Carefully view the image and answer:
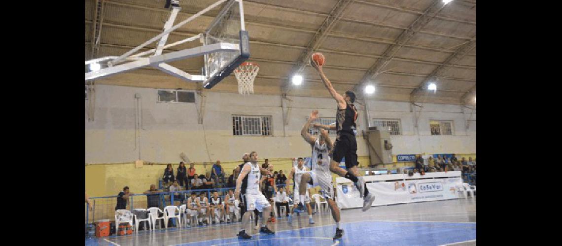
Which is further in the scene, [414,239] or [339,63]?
[339,63]

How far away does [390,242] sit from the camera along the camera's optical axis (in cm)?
695

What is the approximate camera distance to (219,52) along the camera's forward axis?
861 cm

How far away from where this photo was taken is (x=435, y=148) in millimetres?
24062

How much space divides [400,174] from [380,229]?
8.77 metres

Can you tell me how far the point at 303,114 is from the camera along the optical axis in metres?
20.3

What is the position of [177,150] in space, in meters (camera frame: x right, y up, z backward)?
(-4.43, -1.20, -17.05)

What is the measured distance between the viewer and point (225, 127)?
18.2 m

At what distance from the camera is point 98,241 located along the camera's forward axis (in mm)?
10508

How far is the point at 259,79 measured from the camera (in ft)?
62.6

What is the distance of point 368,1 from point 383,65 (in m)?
4.54

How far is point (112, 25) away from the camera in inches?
560

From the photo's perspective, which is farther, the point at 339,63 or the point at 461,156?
the point at 461,156

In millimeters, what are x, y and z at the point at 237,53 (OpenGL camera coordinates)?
(-837, 1344, -7707)

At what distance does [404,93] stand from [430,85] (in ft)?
4.89

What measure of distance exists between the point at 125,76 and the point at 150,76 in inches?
39.3

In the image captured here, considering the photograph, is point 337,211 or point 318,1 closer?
point 337,211

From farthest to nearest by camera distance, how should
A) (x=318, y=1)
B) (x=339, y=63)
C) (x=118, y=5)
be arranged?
(x=339, y=63) > (x=318, y=1) > (x=118, y=5)

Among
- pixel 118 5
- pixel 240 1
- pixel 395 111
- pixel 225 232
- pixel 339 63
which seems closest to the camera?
pixel 240 1

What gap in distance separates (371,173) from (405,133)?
638 centimetres

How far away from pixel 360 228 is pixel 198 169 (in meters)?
9.66

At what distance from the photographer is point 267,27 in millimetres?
16469

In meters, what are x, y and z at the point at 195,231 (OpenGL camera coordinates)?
(-2.54, -3.25, -11.88)
